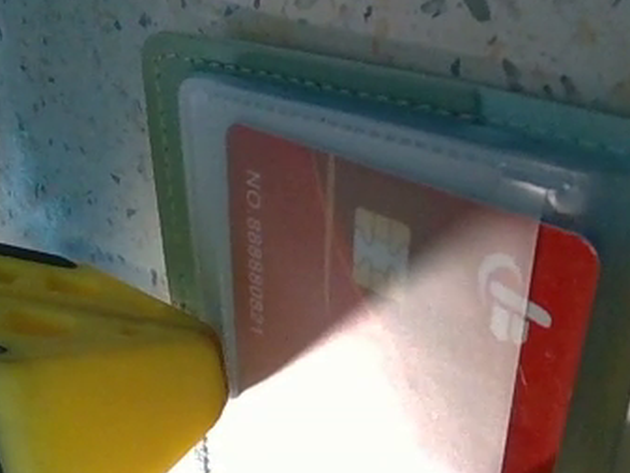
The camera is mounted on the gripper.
Find the distance between the red card at (320, 243) and the camera. Give it in mm. Return JSON.
=> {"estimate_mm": 99}
Say which is nearer to the lens: the spot at (548, 296) or the spot at (105, 307). Return JSON.
=> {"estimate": "spot at (548, 296)"}
Distance of the spot at (294, 176) from the lens? Give it in mm. Return JSON.
=> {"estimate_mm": 98}
Which one's further back, the spot at (500, 245) or the spot at (341, 453)? Return JSON.
=> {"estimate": "spot at (341, 453)"}
What's the distance to the spot at (36, 290) from the camera position? Give it in mm. Return JSON.
=> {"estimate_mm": 127}
What's the camera depth reading for the spot at (561, 73)? Give it in mm. Return JSON.
=> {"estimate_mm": 79}
Length of the straight line joining the spot at (561, 73) and the spot at (105, 307)? Give it in mm. Return JSON.
=> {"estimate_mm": 82}
